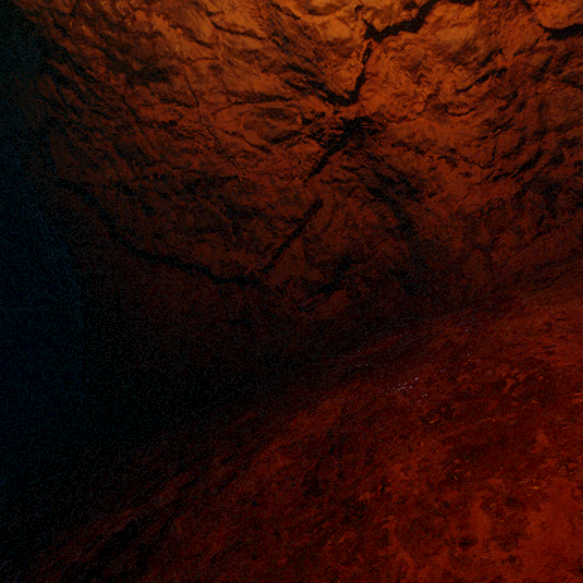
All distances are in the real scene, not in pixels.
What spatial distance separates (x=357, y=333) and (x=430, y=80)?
7.26 feet

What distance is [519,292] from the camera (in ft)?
11.1

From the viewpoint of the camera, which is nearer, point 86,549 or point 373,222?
point 86,549

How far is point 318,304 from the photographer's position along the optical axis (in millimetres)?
4357

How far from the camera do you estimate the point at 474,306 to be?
365 centimetres

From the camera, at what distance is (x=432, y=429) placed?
2.28 m

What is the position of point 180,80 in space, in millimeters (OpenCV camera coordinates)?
(-960, -1875, 4280)

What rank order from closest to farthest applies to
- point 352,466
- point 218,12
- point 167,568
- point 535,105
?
point 167,568, point 352,466, point 535,105, point 218,12

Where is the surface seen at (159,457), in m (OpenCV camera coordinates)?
(-0.91, 1.17, 3.51)

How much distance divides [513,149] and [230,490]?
128 inches

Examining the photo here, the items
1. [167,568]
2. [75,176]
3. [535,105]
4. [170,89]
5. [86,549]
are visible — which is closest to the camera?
[167,568]

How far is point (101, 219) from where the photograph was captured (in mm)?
4940

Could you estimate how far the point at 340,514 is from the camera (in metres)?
2.11

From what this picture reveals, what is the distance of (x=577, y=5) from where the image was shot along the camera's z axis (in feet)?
10.8

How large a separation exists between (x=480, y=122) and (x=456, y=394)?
2.28 metres

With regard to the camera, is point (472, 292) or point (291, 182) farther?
point (291, 182)

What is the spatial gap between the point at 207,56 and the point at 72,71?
4.00 ft

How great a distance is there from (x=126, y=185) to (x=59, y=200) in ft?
2.43

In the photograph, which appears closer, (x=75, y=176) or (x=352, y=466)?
(x=352, y=466)

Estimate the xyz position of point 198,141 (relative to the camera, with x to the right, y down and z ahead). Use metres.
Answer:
(-0.85, -1.41, 4.53)

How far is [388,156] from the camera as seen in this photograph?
3.98 meters

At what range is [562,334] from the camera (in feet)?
8.31

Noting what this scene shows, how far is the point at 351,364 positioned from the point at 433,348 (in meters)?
0.69
